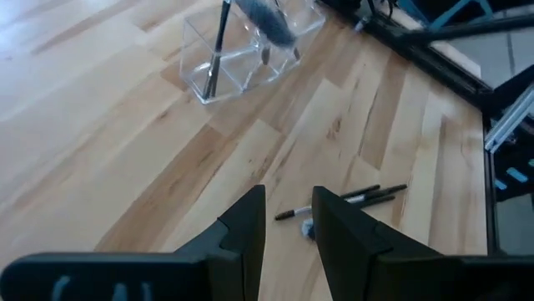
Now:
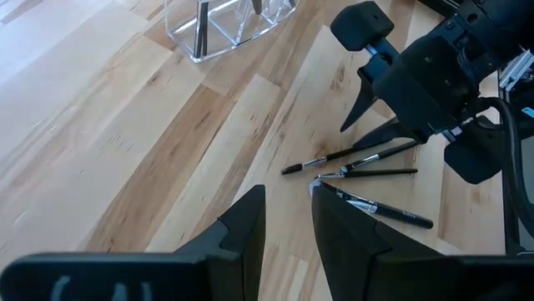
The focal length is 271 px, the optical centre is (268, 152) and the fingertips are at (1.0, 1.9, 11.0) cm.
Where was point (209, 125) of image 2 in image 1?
[210, 164]
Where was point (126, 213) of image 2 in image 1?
[122, 240]
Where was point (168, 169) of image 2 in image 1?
[167, 202]
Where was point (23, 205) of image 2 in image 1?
[23, 225]
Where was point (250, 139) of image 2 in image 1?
[247, 181]
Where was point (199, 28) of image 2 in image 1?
[211, 72]
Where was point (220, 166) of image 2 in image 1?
[216, 206]
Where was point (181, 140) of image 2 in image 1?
[182, 175]
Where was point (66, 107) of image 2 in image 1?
[78, 135]
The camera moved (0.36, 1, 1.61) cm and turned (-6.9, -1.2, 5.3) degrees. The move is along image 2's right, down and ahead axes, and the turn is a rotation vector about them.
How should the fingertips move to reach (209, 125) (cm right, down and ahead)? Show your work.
Match in image 1: (210, 164)
Lens distortion: small
With the camera's turn undone = (210, 164) rotated by (6.9, 1.2, -5.3) degrees = (216, 136)
Disparity in y = 136 - 125 = 11 px
Pixels from centre = 136 - 152 = -16 px
Depth = (focal length * move down - pixels from centre * move ahead) / disparity = (271 * 1 - (-16) * 1.61) / 11 = (271 - (-25.76)) / 11 = 296.76 / 11 = 27.0 cm
Right of the camera = (x - centre x) * depth / focal length = (209 - 268) * 27.0 / 271 = -5.9 cm
Down from the camera = (y - centre y) * depth / focal length = (125 - 152) * 27.0 / 271 = -2.7 cm
Offset = (right, down, depth) - fingertips = (-5.9, -2.7, 27.0) - (1.0, 1.9, 11.0) = (-6.9, -4.6, 16.0) cm
If I closed now, would that point be between the fingertips? no
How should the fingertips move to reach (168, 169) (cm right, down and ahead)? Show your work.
Match in image 1: (167, 202)
Lens distortion: small
With the camera's turn undone = (167, 202) rotated by (6.9, 1.2, -5.3) degrees = (178, 177)
Disparity in x = 178 - 168 = 10 px
Pixels from centre = 178 - 268 = -90 px
Depth = (focal length * move right - pixels from centre * move ahead) / disparity = (271 * 0.36 - (-90) * 1.61) / 10 = (97.56 - (-144.9)) / 10 = 242.46 / 10 = 24.2 cm
Right of the camera = (x - centre x) * depth / focal length = (168 - 268) * 24.2 / 271 = -8.9 cm
Down from the camera = (y - centre y) * depth / focal length = (169 - 152) * 24.2 / 271 = 1.5 cm
Offset = (right, down, depth) - fingertips = (-8.9, 1.5, 24.2) - (1.0, 1.9, 11.0) = (-9.9, -0.4, 13.2) cm
If I closed now, would that point be between the fingertips? no
